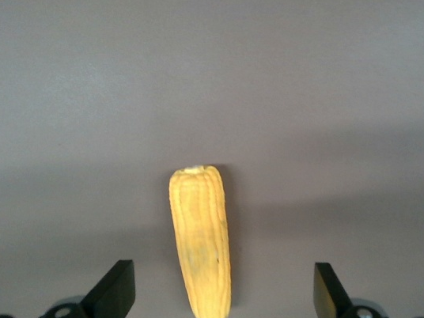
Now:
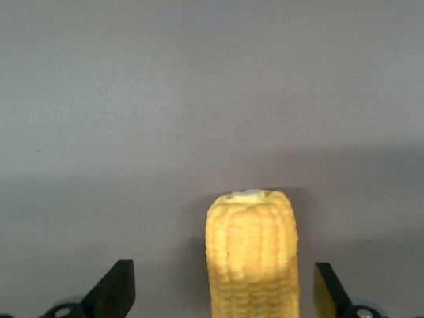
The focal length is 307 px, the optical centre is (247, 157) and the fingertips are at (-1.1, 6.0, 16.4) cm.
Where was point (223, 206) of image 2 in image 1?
[177, 175]
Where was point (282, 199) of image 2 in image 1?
[213, 170]
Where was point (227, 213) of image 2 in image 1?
[179, 180]
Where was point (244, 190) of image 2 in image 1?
[192, 165]
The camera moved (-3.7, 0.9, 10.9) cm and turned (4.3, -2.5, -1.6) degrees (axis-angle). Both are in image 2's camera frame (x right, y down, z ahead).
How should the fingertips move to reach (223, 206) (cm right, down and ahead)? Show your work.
Match in image 1: (177, 175)
Lens distortion: small
Corrected for the turn = (177, 175) rotated by (-4.3, 2.5, 1.6) degrees = (190, 196)
Disparity in x = 190 - 223 = -33 px
Pixels from centre = 190 - 247 = -57 px
Depth = (focal length * move right - pixels from centre * move ahead) / disparity = (307 * (-3.7) - (-57) * 10.9) / (-33) = (-1135.9 - (-621.3)) / (-33) = -514.6 / (-33) = 15.6 cm
Right of the camera = (x - centre x) * depth / focal length = (223 - 247) * 15.6 / 307 = -1.2 cm
Down from the camera = (y - centre y) * depth / focal length = (206 - 157) * 15.6 / 307 = 2.5 cm
Offset = (right, down, depth) - fingertips = (-1.2, 2.5, 15.6) - (-1.1, 6.0, 16.4) = (-0.1, -3.5, -0.8) cm
Is that point where the fingertips would close? no
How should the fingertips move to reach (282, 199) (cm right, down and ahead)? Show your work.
Match in image 1: (213, 170)
Lens distortion: small
Corrected for the turn = (213, 170) rotated by (-4.3, 2.5, 1.6) degrees = (226, 192)
Disparity in x = 226 - 282 = -56 px
Pixels from centre = 226 - 247 = -21 px
Depth = (focal length * move right - pixels from centre * move ahead) / disparity = (307 * (-3.7) - (-21) * 10.9) / (-56) = (-1135.9 - (-228.9)) / (-56) = -907 / (-56) = 16.2 cm
Right of the camera = (x - centre x) * depth / focal length = (282 - 247) * 16.2 / 307 = 1.8 cm
Down from the camera = (y - centre y) * depth / focal length = (199 - 157) * 16.2 / 307 = 2.2 cm
Offset = (right, down, depth) - fingertips = (1.8, 2.2, 16.2) - (-1.1, 6.0, 16.4) = (2.9, -3.8, -0.2) cm
Is that point where the fingertips would close? no
